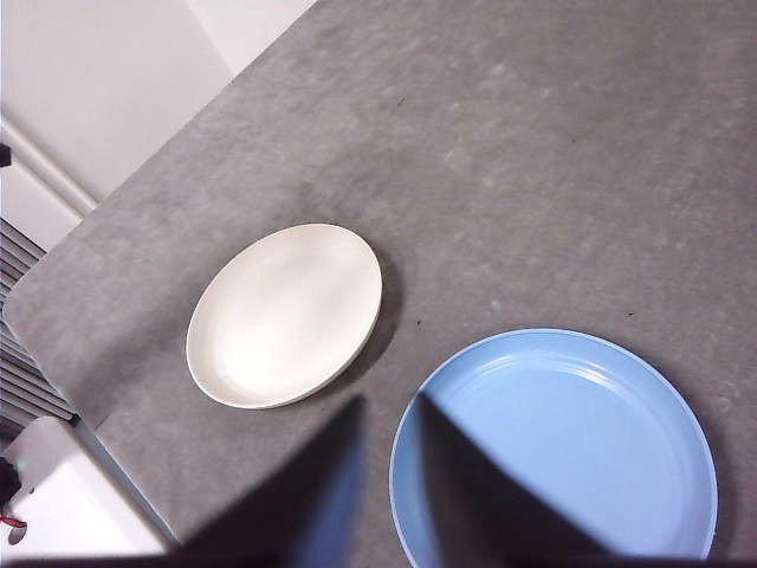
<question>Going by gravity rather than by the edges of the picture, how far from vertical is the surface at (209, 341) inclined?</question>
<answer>roughly 57°</answer>
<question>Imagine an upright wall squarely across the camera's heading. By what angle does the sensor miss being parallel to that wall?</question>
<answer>roughly 49°</answer>
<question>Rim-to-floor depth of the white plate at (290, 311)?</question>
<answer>roughly 0.021 meters</answer>
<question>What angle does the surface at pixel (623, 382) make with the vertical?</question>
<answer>roughly 55°</answer>
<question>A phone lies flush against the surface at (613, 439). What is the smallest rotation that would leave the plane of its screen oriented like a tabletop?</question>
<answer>roughly 4°</answer>
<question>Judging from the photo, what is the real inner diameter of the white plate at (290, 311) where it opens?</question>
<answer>roughly 0.183 meters</answer>
